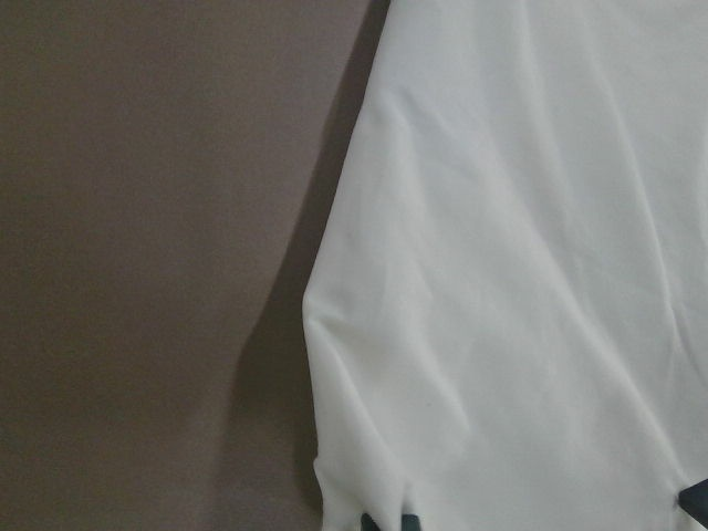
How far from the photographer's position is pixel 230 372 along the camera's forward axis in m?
0.17

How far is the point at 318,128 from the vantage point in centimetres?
18.8

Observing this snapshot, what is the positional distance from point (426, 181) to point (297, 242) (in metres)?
0.06

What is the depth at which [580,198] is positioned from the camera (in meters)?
0.24

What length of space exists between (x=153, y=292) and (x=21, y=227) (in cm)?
4.0

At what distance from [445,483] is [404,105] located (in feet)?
0.48

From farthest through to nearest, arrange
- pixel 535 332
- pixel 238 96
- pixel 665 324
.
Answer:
1. pixel 665 324
2. pixel 535 332
3. pixel 238 96

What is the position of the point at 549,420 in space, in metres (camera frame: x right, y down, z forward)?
(0.085, 0.066, 0.224)

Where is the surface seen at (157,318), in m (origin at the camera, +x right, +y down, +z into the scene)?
(-0.061, 0.015, 0.160)

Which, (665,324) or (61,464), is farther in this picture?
(665,324)

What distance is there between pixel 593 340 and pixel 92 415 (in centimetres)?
20.8

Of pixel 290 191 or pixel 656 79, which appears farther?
pixel 656 79

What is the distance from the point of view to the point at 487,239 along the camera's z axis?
21.7cm

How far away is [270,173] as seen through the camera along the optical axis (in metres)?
0.18

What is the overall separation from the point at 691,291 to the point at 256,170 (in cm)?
23.9

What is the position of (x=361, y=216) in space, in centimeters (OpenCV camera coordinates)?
(0.2, -1.9, 19.2)

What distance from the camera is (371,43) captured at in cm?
20.1

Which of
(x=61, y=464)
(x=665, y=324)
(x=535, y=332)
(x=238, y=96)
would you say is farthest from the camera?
(x=665, y=324)

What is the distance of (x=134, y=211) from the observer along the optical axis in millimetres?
159

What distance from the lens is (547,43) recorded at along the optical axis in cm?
23.9

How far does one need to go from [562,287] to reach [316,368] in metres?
0.13

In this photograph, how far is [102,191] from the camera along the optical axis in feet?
0.51

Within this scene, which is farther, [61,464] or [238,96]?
[238,96]
